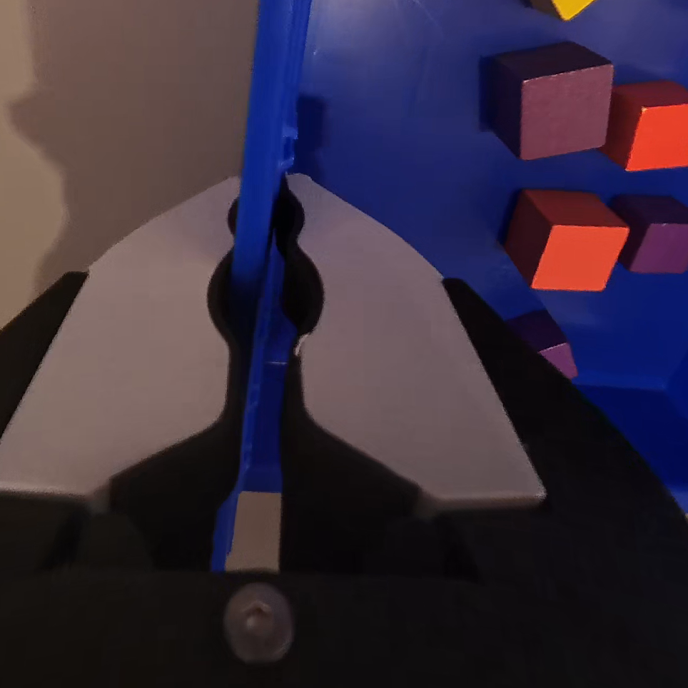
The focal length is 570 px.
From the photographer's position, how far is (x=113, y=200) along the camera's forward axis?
0.616ft

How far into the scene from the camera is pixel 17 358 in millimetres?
75

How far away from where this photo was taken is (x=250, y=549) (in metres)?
0.347

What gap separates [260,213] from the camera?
91 millimetres

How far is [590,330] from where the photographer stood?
254mm

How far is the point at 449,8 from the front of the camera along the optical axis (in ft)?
0.513

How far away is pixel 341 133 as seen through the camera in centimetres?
17.9
